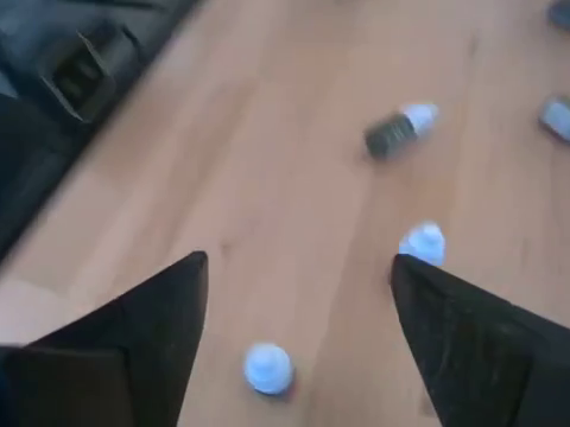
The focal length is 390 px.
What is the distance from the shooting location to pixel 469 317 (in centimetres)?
7.6

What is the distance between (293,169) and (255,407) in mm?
133

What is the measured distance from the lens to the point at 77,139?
9.90 inches

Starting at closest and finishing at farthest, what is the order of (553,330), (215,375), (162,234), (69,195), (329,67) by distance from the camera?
(553,330), (215,375), (162,234), (69,195), (329,67)

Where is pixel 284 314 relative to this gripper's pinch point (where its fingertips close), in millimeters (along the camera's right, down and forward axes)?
(-5, 31, 79)

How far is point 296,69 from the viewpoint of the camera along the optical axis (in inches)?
11.13

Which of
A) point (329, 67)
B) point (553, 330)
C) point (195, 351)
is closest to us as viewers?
point (553, 330)

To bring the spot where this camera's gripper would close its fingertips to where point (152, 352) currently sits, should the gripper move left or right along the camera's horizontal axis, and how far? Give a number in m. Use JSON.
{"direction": "left", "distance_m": 0.027}

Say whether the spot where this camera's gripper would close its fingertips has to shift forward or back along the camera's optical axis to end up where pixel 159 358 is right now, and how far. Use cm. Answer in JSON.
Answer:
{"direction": "back", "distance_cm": 4.3}

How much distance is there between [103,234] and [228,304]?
0.294 feet

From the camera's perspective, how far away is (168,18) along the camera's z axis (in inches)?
12.79

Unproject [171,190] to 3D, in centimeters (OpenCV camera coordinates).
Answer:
(-7.0, -1.4, 23.3)

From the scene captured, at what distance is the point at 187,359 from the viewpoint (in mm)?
84

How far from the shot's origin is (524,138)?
9.22 inches

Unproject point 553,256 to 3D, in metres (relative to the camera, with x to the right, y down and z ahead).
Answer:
(0.132, 0.021, 0.195)

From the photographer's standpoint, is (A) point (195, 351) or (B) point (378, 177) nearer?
(A) point (195, 351)

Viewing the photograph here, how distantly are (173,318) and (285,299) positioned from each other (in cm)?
12.3

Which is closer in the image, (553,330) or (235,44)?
(553,330)

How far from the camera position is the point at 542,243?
19.9cm

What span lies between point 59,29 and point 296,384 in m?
0.28

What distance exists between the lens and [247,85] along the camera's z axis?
278mm

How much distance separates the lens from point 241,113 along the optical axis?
10.38 inches

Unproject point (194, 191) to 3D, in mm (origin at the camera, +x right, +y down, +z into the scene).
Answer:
(-56, -13, 232)

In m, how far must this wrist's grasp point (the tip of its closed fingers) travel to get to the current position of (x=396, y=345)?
0.09

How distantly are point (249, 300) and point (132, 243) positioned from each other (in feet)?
0.26

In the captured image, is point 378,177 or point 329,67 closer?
point 378,177

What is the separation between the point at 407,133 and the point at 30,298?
0.23 m
